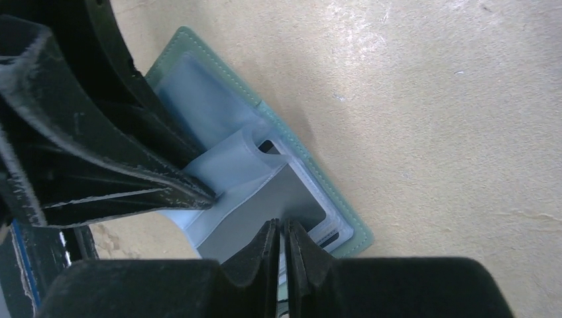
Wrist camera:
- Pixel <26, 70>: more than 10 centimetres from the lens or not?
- no
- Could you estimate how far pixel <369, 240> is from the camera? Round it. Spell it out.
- sixteen centimetres
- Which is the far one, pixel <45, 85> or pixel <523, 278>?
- pixel <523, 278>
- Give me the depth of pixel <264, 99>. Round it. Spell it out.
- eighteen centimetres
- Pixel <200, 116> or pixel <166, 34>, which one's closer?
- pixel <200, 116>
